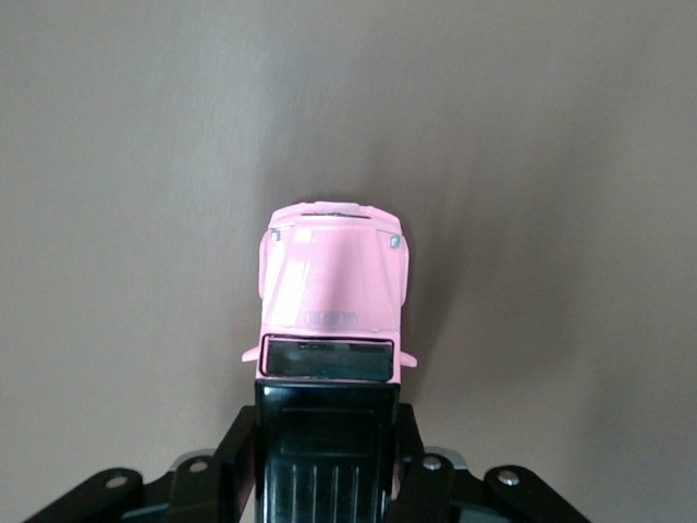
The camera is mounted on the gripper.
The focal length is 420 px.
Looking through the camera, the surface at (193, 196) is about 16.0 centimetres away.
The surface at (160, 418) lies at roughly 17.6 centimetres from the camera.
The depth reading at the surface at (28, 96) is 15.2 centimetres.
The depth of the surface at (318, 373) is 12.7 centimetres.
